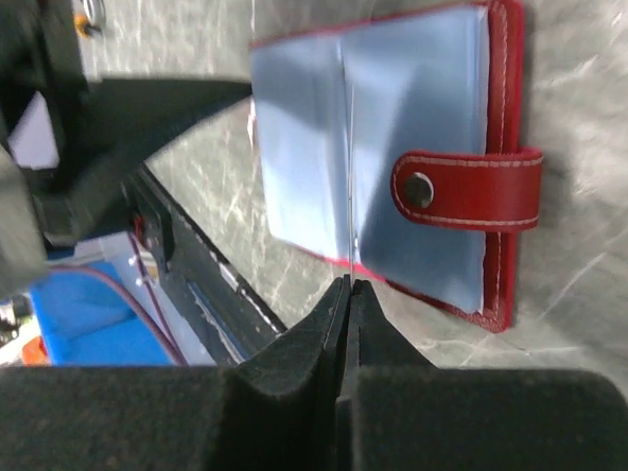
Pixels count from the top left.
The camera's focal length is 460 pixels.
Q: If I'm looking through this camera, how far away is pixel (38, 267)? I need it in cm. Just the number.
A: 11.8
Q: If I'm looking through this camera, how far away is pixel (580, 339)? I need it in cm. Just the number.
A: 12.8
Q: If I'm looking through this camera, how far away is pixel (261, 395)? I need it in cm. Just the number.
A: 4.3
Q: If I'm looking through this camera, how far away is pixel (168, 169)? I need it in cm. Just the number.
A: 42.0
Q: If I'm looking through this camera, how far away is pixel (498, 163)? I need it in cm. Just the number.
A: 11.4
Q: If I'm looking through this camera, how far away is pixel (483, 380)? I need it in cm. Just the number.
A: 3.2
